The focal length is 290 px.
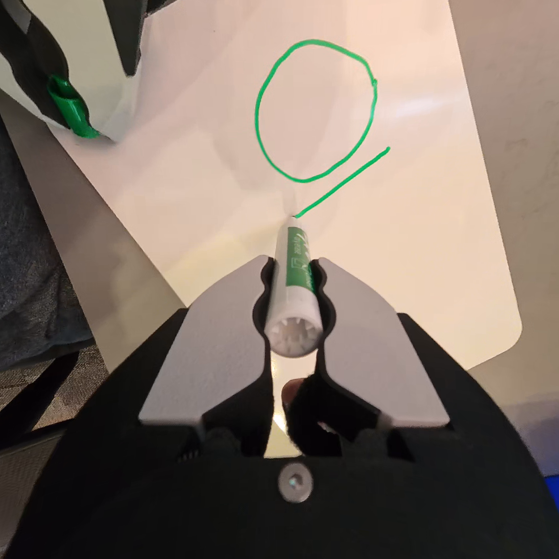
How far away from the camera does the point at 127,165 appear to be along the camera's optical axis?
177mm

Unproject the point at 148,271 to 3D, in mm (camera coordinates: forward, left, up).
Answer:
(201, 87, 5)

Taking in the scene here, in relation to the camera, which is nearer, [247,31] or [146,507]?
[146,507]

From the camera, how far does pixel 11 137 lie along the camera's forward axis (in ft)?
0.56

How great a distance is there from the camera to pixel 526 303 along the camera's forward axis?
23.5 cm

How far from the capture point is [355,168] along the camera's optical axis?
18.6cm

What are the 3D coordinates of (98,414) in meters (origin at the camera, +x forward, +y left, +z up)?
(0.066, 0.039, -0.029)

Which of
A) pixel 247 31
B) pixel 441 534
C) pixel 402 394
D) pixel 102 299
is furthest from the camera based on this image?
pixel 102 299

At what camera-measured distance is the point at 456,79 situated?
17.3cm

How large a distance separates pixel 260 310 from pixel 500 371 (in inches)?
10.85

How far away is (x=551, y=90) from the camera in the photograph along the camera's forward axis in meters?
0.18

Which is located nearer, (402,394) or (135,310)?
(402,394)

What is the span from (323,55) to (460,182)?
12.1 centimetres

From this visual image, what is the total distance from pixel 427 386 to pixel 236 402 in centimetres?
4.6

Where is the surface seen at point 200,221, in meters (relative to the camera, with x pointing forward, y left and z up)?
(0.191, 0.050, 0.038)

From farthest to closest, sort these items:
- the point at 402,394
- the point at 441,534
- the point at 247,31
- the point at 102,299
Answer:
1. the point at 102,299
2. the point at 247,31
3. the point at 402,394
4. the point at 441,534

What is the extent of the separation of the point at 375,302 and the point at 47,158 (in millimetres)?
197

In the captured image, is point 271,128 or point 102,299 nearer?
point 271,128

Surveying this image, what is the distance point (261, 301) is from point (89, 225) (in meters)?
0.15

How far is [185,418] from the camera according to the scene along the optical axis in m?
0.06

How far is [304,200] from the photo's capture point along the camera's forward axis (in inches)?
7.53

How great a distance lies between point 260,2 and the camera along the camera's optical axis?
0.15 m

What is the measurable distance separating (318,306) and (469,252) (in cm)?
17.3
